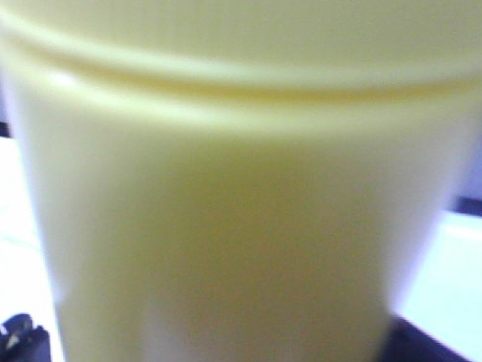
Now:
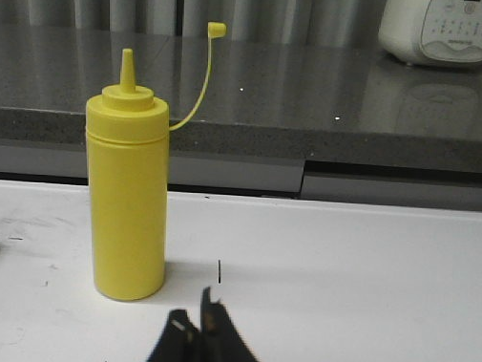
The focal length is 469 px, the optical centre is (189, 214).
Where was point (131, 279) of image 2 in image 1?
out of view
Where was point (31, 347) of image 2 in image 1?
out of view
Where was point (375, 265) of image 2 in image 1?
out of view
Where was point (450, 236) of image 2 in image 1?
out of view
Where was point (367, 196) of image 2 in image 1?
out of view
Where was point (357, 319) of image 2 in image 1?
out of view
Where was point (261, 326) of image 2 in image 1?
out of view
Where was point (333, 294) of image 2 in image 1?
out of view
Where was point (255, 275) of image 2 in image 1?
out of view
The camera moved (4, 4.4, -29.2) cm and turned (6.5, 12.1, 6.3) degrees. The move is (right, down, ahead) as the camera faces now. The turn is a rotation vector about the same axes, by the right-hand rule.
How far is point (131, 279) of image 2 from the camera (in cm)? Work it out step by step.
Match in image 1: out of view, so can't triangulate
Depth by eye ≈ 38.8 cm
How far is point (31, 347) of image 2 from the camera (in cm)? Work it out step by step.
Match in image 1: out of view, so can't triangulate
Depth by eye ≈ 34.9 cm
